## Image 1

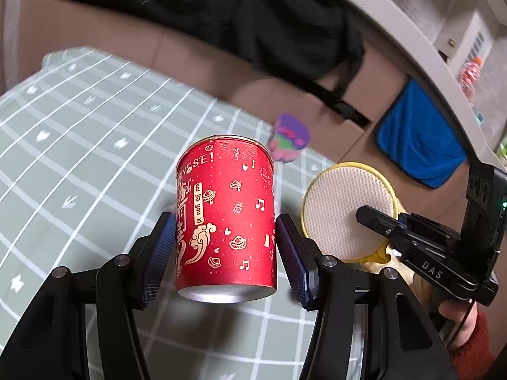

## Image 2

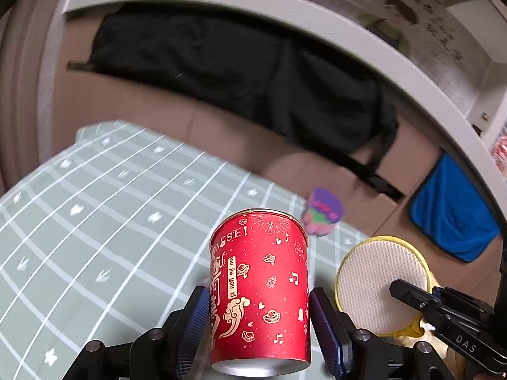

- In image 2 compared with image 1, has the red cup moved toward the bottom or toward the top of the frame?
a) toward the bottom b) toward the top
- a
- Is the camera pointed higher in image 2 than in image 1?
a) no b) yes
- b
